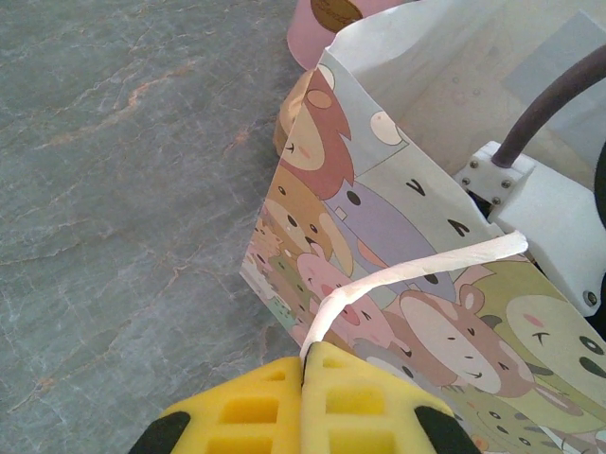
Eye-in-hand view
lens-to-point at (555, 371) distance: 0.11 m
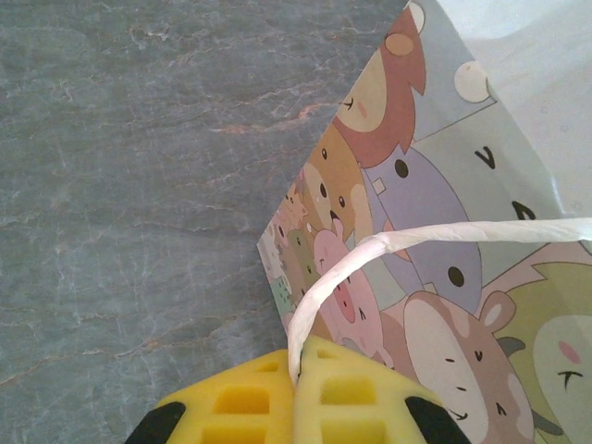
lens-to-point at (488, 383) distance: 0.10 m
